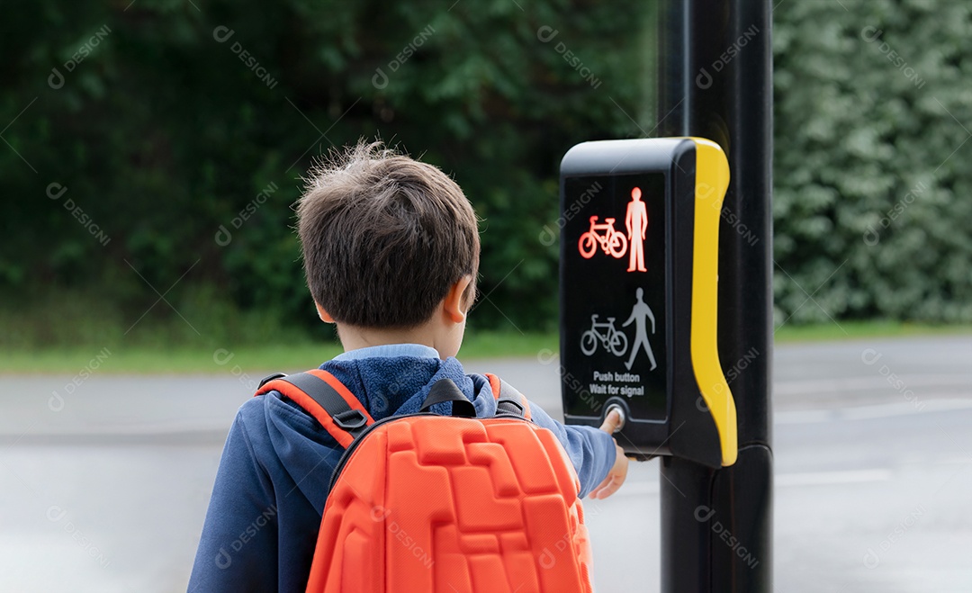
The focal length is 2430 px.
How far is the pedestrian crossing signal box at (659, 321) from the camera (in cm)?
252.6
